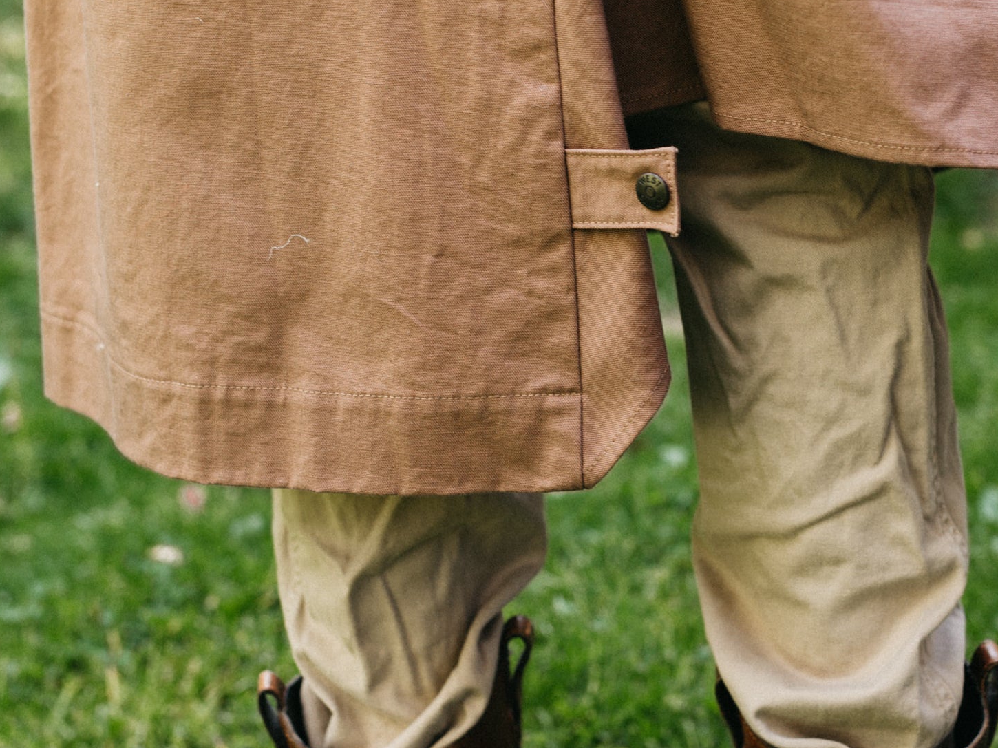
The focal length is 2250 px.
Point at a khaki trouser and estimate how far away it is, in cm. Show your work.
Location: (769, 489)
Edges: (317, 743), (942, 334)
Span in the image = √((942 − 317)² + (743 − 334)²) = 747 px
Actual span ≈ 33.5 cm
Distance from the camera = focal length × actual span / span in the image = 2250 × 33.5 / 747 = 100.9 cm
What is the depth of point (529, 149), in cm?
92.2
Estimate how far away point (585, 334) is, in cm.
93.4
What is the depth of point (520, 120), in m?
0.921
